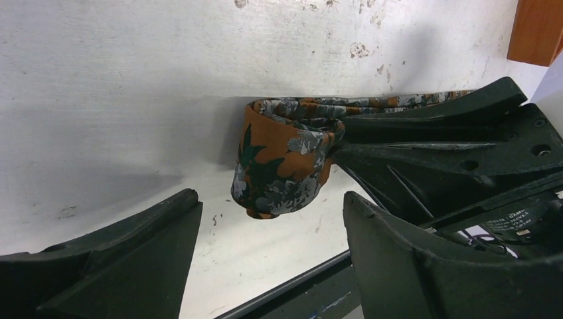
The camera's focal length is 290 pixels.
**how far to the fabric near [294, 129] from the fingertips
Report lengths in centimeters.**
4

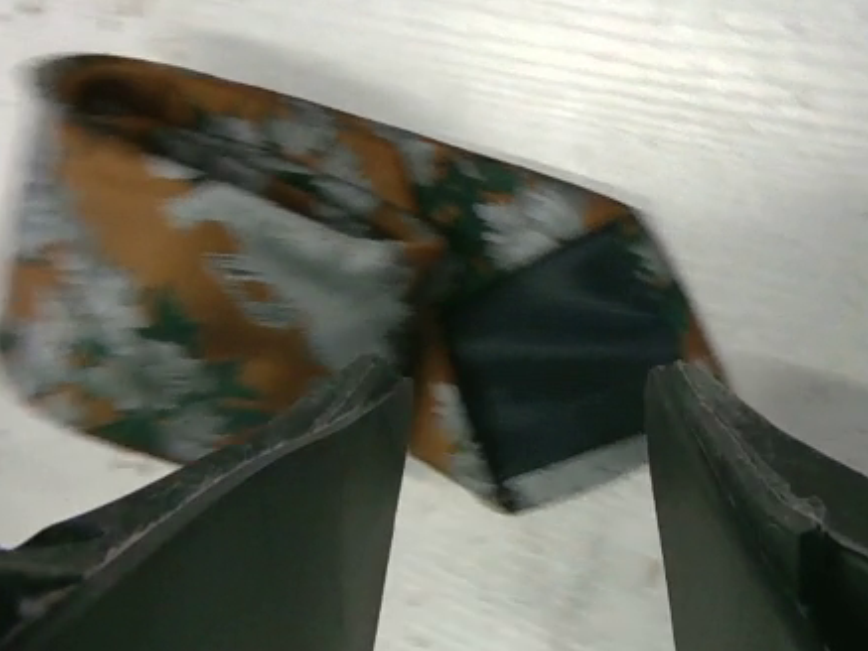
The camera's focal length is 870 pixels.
**how far to the fabric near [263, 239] from the fingertips
Report lengths in centimeters.**
6

